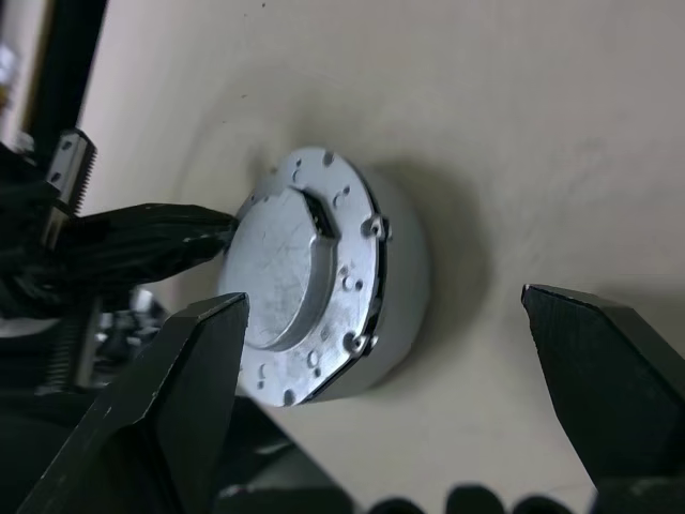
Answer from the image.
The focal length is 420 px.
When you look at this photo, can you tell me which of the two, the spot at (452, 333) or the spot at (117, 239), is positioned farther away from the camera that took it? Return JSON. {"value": "spot at (117, 239)"}
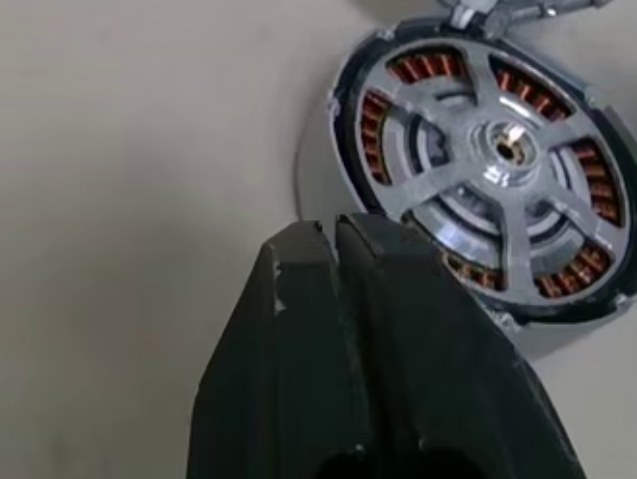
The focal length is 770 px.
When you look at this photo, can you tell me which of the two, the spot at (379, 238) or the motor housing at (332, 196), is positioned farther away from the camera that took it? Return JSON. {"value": "motor housing at (332, 196)"}
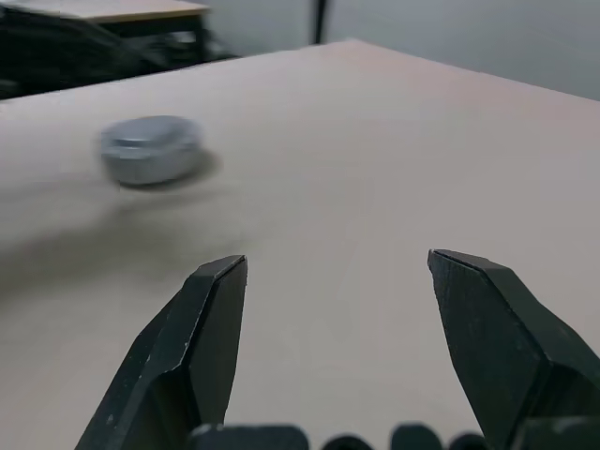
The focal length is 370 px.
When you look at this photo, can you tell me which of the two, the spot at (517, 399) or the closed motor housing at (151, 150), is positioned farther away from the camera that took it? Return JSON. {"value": "closed motor housing at (151, 150)"}
